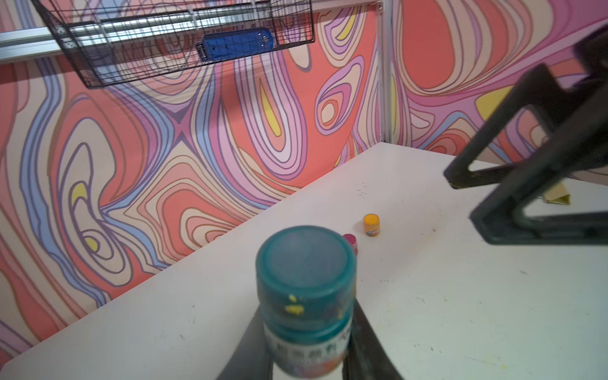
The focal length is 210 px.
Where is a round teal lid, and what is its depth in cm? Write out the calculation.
Position in the image: (305, 262)
Opposite edges: (305, 225), (305, 329)
Size in pixels = 329 − 225 = 104 px
Actual size ≈ 3.3 cm
Distance = focal length × actual size / size in pixels = 210 × 3.3 / 104 = 6.7 cm
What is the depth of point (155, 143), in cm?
46.6
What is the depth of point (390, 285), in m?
0.36
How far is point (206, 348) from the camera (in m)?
0.34
